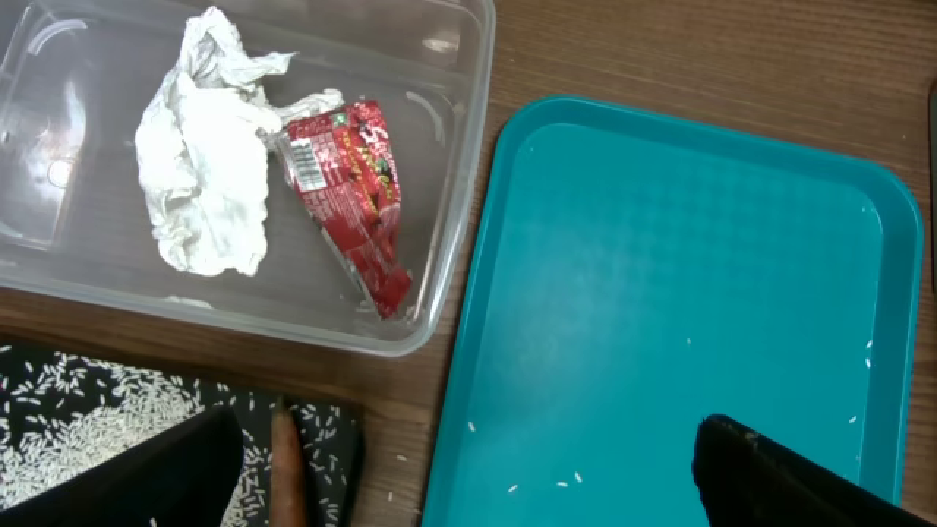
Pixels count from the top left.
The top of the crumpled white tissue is 4.6 centimetres above the table.
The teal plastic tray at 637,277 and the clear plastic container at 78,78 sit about 39.3 centimetres from each other.
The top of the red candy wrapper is 5.0 centimetres above the table.
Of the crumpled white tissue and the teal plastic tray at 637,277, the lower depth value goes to the crumpled white tissue.
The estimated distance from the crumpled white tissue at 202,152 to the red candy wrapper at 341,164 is 7.9 centimetres.
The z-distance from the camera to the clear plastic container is 30.8 centimetres.
